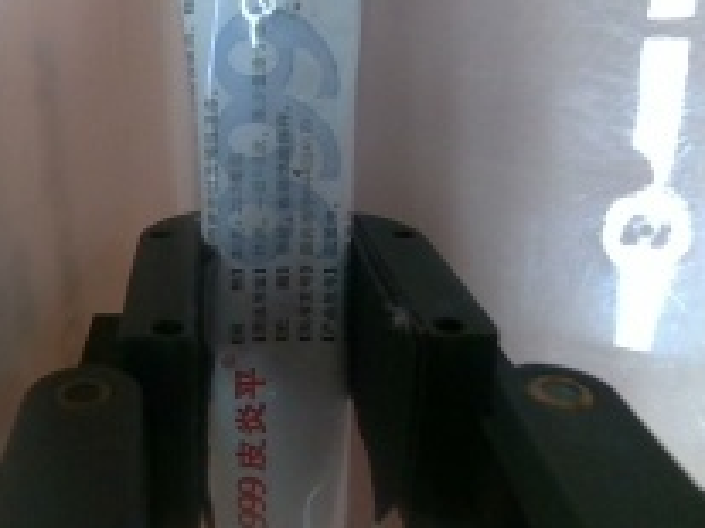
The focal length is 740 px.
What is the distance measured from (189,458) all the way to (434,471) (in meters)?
0.026

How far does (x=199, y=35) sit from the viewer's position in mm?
81

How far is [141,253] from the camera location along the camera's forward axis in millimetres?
90

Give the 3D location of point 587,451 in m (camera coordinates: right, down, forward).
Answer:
(0.020, 0.016, 0.069)

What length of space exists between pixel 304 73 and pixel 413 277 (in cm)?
2.6

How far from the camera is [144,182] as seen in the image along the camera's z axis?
11.9 cm

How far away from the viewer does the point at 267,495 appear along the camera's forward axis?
0.102 m

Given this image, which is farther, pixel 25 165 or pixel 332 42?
pixel 25 165

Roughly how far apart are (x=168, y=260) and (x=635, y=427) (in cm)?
5.2

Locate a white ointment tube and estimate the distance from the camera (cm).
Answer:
(274,144), 8.6 cm

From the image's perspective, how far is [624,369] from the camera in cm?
12.8

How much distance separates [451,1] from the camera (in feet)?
0.371

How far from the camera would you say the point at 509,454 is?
74 millimetres

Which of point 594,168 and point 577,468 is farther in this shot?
point 594,168

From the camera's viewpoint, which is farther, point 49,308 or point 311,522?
point 49,308

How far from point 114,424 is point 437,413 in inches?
1.30

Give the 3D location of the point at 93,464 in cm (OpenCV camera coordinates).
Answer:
(-2.2, 1.7, 6.1)

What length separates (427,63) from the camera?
11.7 cm
